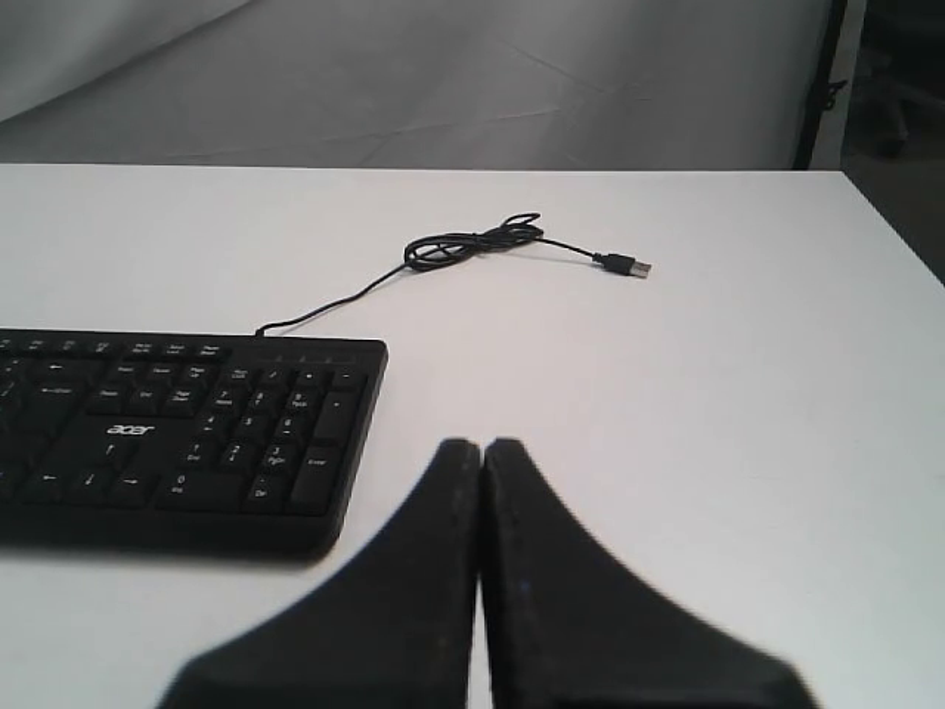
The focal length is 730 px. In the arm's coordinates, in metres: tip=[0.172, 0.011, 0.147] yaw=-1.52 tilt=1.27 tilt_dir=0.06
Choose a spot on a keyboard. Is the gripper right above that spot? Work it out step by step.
Keyboard: at (179, 443)
Where the gripper would land: below the image
Gap right in the image: about -0.135 m
Gap up in the image: about 0.159 m
Image right, in the arm's axes = (cos(yaw), sin(yaw)) = (cos(-1.52), sin(-1.52)) = (0.051, -0.999)
Image up, in the arm's axes = (-sin(yaw), cos(yaw)) = (0.999, 0.051)
Move = gap right * image right + gap up * image up = -0.135 * (0.051, -0.999) + 0.159 * (0.999, 0.051) = (0.152, 0.143) m
Target = tip + move = (0.172, 0.011) + (0.152, 0.143) = (0.324, 0.154) m
Distance to move = sqrt(0.152^2 + 0.143^2) = 0.209 m
Lined up (within 0.02 m)? 0.209 >= 0.02, so no
